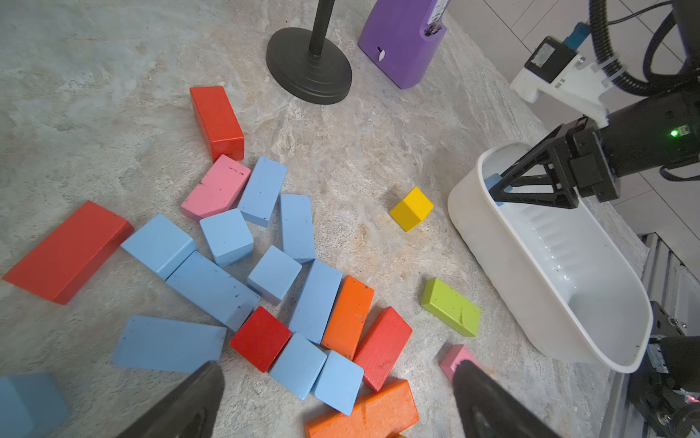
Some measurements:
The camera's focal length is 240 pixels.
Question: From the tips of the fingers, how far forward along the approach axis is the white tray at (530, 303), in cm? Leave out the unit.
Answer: 12.9

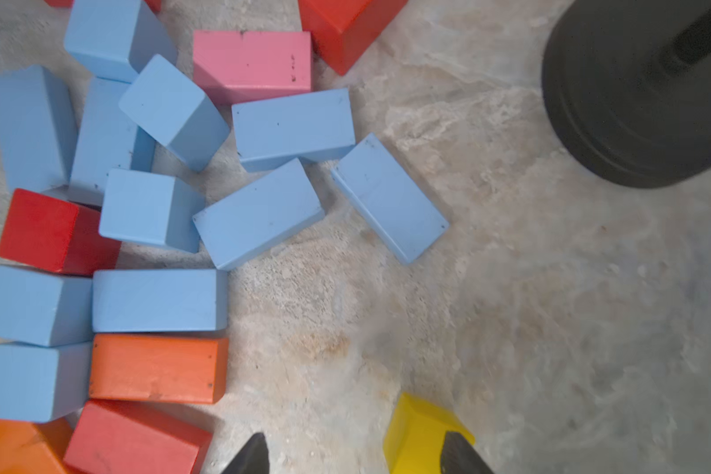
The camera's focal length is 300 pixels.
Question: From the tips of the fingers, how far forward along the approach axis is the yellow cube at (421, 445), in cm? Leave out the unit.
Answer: 2.6

